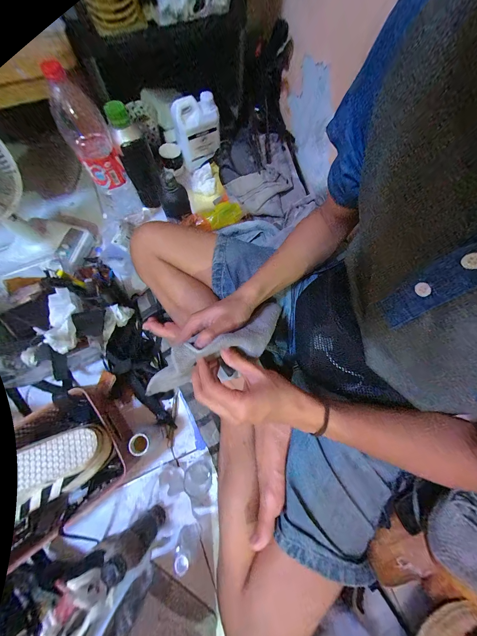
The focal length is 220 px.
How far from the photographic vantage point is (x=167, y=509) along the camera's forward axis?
0.419 metres

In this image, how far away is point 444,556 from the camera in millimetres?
335

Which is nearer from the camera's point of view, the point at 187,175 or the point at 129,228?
the point at 129,228

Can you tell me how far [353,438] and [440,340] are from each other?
0.164 metres

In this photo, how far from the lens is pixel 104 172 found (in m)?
0.483

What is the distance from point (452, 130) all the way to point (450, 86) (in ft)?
0.122

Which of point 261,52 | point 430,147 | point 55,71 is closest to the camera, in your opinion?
point 430,147

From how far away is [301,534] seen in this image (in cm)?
31.5

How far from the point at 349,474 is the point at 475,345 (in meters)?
0.289

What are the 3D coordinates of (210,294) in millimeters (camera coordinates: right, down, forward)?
(-55, -45, 430)

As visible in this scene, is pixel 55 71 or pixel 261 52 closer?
pixel 55 71

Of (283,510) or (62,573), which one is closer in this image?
(283,510)

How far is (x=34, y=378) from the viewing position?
44.9cm

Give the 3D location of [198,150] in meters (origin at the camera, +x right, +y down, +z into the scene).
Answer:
(-0.120, -0.502, 0.661)

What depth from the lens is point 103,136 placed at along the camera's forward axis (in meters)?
0.475

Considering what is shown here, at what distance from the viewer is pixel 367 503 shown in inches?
13.03

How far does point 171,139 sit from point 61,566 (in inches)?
40.87

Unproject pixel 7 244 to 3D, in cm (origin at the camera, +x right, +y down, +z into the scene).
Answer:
(-62.4, -19.9, 59.5)

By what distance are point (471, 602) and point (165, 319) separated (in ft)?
2.426

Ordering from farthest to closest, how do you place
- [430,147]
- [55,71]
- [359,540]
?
[55,71] → [359,540] → [430,147]

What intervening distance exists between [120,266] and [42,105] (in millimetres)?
316

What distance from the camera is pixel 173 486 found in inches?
17.16

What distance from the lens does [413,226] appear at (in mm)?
272
